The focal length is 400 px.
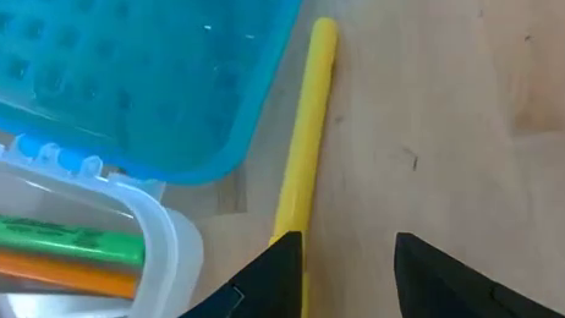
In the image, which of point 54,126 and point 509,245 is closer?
point 509,245

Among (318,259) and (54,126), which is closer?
(318,259)

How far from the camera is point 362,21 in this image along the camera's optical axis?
5.33 inches

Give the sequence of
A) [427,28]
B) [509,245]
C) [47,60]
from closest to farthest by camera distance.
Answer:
[509,245], [427,28], [47,60]

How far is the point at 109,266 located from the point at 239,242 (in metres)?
0.04

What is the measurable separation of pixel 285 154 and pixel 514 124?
72 millimetres

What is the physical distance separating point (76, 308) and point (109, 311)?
1.1 cm

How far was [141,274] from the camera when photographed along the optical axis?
0.384 feet

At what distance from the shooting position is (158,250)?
4.54 inches

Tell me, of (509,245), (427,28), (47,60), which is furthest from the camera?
(47,60)

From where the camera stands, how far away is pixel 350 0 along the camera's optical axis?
138 mm

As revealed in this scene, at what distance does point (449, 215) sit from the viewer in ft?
0.38

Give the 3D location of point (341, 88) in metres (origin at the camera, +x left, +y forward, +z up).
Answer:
(-0.020, 0.131, 0.023)

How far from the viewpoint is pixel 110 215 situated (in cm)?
12.9

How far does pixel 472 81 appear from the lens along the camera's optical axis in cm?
12.3

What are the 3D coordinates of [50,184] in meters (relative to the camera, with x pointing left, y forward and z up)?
(0.077, 0.137, -0.009)

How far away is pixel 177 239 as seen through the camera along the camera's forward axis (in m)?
0.12

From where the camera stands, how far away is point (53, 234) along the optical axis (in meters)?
0.12

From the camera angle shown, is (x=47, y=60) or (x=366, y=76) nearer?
(x=366, y=76)

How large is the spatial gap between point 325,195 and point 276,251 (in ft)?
0.12

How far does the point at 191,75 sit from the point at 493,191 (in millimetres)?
104

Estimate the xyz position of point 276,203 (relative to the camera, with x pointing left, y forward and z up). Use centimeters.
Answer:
(0.2, 12.6, -1.4)

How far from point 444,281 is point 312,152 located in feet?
0.20
